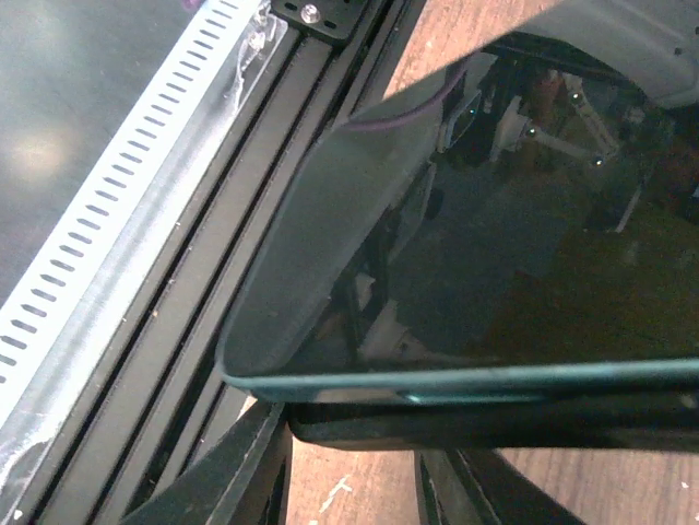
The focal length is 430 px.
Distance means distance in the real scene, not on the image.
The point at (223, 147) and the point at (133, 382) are 176 millimeters apart.
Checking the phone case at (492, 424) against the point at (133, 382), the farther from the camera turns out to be the point at (133, 382).
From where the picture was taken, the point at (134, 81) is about 321 millimeters away.
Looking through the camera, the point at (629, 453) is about 311 millimeters away.
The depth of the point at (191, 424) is 278 millimeters.
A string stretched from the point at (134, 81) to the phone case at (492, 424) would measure 357 millimeters.
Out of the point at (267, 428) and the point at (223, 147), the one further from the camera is the point at (223, 147).
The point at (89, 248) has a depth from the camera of 287 millimeters.
